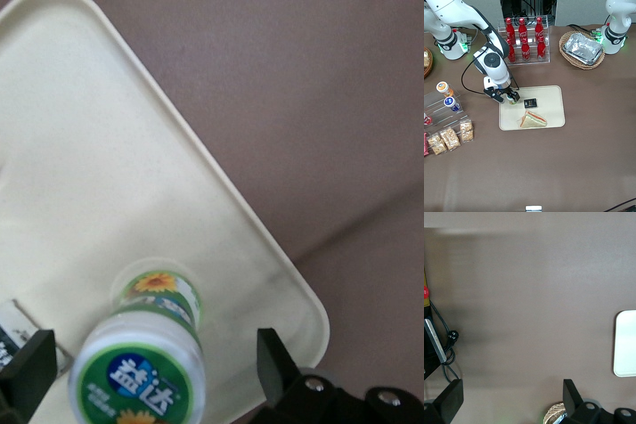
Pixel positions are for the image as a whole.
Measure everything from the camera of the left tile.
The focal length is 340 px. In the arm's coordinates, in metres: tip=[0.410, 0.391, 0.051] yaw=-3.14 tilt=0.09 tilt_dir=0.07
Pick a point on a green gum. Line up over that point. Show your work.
Green gum: at (146, 356)
Where the gripper would land: (159, 332)
Offset right in the image ≈ 0.000 m
Offset up in the image ≈ 0.004 m
Image right, in the arm's axes = (cos(yaw), sin(yaw)) = (cos(-3.14), sin(-3.14)) = (-1.000, -0.002)
Image up, in the arm's axes = (-sin(yaw), cos(yaw)) = (0.002, -1.000)
Move = offset right * image right + offset up * image up = 0.000 * (-1.000, -0.002) + 0.004 * (0.002, -1.000) = (0.000, -0.004) m
Target = tip + move = (0.410, 0.391) + (0.000, -0.004) = (0.410, 0.387) m
Distance to move = sqrt(0.000^2 + (-0.004)^2) = 0.004 m
Lined up before the move (within 0.02 m)? 0.004 < 0.02, so yes
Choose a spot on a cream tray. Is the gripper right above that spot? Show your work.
Cream tray: at (115, 160)
Where the gripper would land: (159, 332)
Offset right in the image ≈ -0.032 m
Offset up in the image ≈ 0.078 m
Image right, in the arm's axes = (cos(yaw), sin(yaw)) = (cos(-3.14), sin(-3.14)) = (-1.000, -0.002)
Image up, in the arm's axes = (-sin(yaw), cos(yaw)) = (0.002, -1.000)
Move = offset right * image right + offset up * image up = -0.032 * (-1.000, -0.002) + 0.078 * (0.002, -1.000) = (0.032, -0.078) m
Target = tip + move = (0.410, 0.391) + (0.032, -0.078) = (0.442, 0.313) m
Distance to move = sqrt(0.032^2 + (-0.078)^2) = 0.084 m
Lined up (within 0.02 m)? 0.084 >= 0.02, so no
